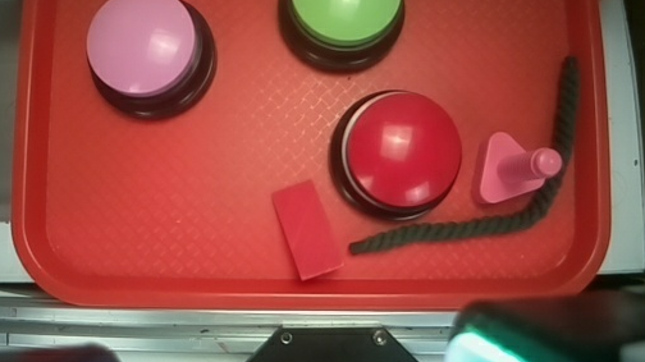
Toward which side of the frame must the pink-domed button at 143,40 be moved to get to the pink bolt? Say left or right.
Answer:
right
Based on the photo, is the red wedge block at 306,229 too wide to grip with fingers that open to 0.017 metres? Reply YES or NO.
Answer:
YES
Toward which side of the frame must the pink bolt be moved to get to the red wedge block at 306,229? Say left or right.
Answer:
left
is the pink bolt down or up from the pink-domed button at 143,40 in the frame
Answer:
down
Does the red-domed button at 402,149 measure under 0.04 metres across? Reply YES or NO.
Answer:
NO
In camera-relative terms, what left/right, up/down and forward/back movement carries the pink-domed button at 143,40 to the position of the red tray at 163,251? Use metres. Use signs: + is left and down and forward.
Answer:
(-0.004, 0.132, 0.029)
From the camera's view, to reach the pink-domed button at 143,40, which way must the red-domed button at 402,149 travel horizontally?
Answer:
left
